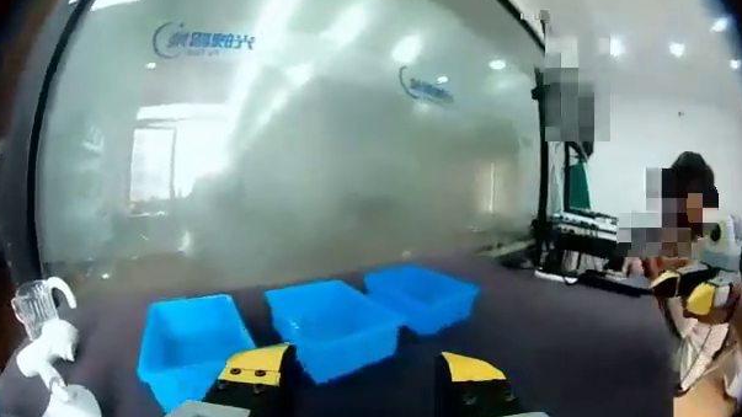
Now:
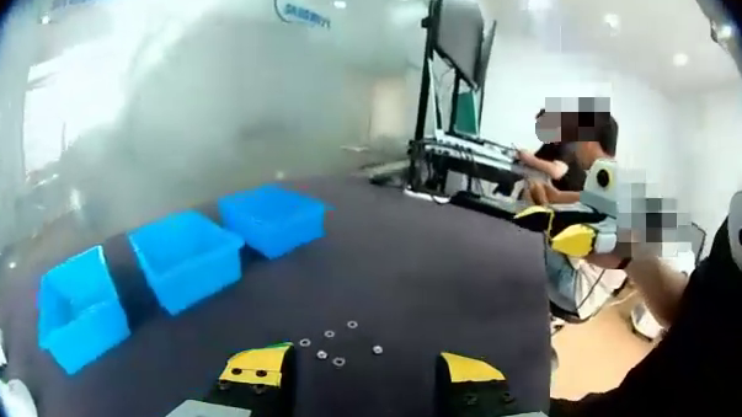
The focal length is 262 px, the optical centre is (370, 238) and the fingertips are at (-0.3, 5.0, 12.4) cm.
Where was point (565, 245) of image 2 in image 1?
[696, 305]
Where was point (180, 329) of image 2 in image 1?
[323, 401]
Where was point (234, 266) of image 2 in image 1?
[390, 343]
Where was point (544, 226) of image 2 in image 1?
[672, 292]
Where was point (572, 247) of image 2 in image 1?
[700, 306]
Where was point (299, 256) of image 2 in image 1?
[448, 336]
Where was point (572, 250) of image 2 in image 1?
[700, 309]
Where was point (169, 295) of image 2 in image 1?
[316, 365]
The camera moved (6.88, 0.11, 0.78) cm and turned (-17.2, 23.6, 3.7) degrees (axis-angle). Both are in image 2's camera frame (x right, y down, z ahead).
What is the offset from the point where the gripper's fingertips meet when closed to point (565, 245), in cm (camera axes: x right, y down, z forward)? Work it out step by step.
Same point in image 1: (696, 305)
Lens distortion: too large to triangulate
Estimated depth ~ 18.0 cm
Right of the camera ~ 16.8 cm
Down from the camera ~ 0.6 cm
Offset = (right, down, depth) - fingertips = (16.8, 0.6, 18.0) - (-0.3, 5.0, 12.4) = (17.1, -4.4, 5.6) cm
Between the fingers? no
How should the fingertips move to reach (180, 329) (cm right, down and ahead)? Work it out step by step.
Same point in image 1: (323, 401)
Lens distortion: too large to triangulate
Estimated depth ~ 20.3 cm
Right of the camera ~ -19.4 cm
Down from the camera ~ 9.2 cm
Offset = (right, down, depth) - fingertips = (-19.4, 9.2, 20.3) - (-0.3, 5.0, 12.4) = (-19.1, 4.2, 7.9) cm
Between the fingers? no
